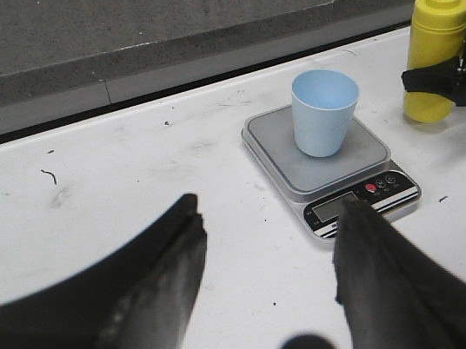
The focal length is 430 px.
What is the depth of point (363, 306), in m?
0.098
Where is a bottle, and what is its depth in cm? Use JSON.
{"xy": [441, 9], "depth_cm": 46.9}
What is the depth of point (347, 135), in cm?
53.4
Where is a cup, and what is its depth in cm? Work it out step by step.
Pixel: (325, 95)
Edges: (325, 69), (325, 156)
Apparent span = 156 - 69 = 87 px
Physical span ≈ 10.0 cm
Depth = focal length * physical span / apparent span = 430 * 10.0 / 87 = 49.4 cm
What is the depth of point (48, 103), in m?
0.565
